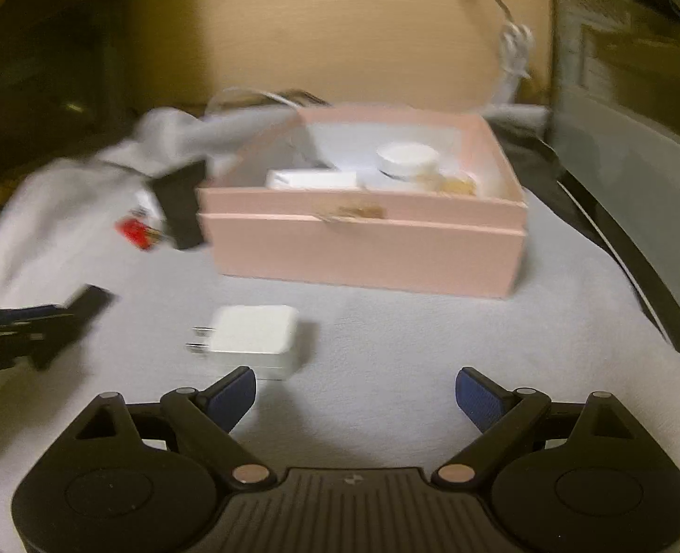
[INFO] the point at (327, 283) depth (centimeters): 22.4
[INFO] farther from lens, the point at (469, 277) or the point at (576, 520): point at (469, 277)
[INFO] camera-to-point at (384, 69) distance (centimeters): 41.8
